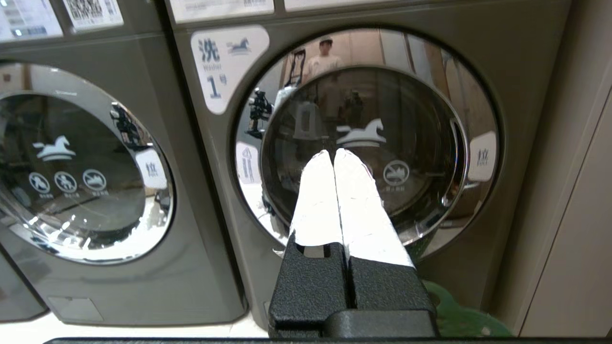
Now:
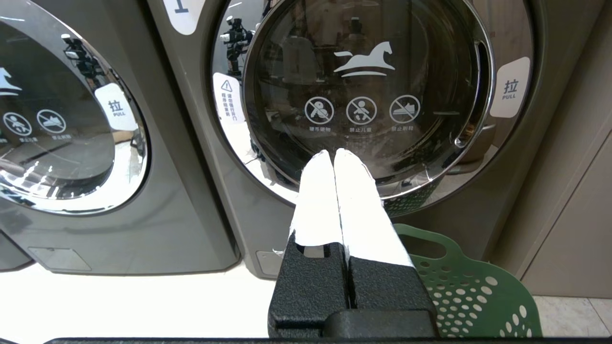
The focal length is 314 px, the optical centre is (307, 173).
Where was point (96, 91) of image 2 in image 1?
[137, 155]
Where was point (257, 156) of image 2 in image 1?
[268, 211]
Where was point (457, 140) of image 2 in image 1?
[444, 199]
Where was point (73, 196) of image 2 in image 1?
[103, 247]
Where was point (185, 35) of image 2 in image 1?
[217, 114]
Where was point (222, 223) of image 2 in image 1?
[232, 274]
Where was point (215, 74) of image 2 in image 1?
[238, 144]
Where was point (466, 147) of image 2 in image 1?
[452, 205]
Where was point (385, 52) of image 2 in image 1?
[378, 127]
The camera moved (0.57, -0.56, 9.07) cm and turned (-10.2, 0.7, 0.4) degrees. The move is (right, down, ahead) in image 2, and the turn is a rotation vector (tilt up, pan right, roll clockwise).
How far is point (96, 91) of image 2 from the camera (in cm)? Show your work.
In image 1: (137, 155)
Lens distortion: small
Without the rotation = (137, 155) rotated by (10.2, -0.7, -0.4) degrees = (127, 99)
Disparity in x = 127 - 96 = 31 px
Pixels from centre = 127 - 307 = -180 px
Depth = (focal length * move right - pixels from centre * move ahead) / disparity = (314 * 0.57 - (-180) * 9.07) / 31 = (178.98 - (-1632.6)) / 31 = 1811.58 / 31 = 58.4 cm
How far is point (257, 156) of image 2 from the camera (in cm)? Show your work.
In image 1: (268, 211)
Lens distortion: small
Without the rotation = (268, 211) rotated by (10.2, -0.7, -0.4) degrees = (264, 155)
Disparity in x = 264 - 257 = 7 px, too small to triangulate
Estimated depth ≈ 62.1 cm
